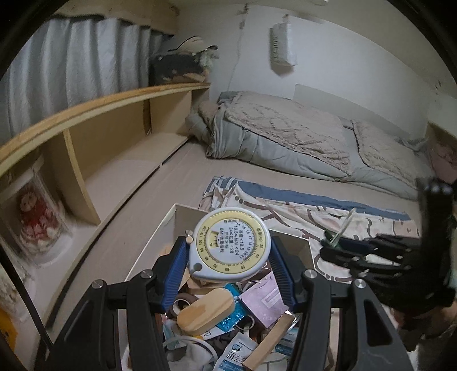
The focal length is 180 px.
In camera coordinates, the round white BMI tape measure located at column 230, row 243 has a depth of 10.8 cm.
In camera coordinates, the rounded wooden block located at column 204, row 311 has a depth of 19.3 cm.
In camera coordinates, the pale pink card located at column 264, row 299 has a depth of 22.3 cm.
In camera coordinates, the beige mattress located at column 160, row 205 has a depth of 48.1 cm.
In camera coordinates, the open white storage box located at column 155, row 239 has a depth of 25.0 cm.
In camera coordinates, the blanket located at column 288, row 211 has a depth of 50.1 cm.
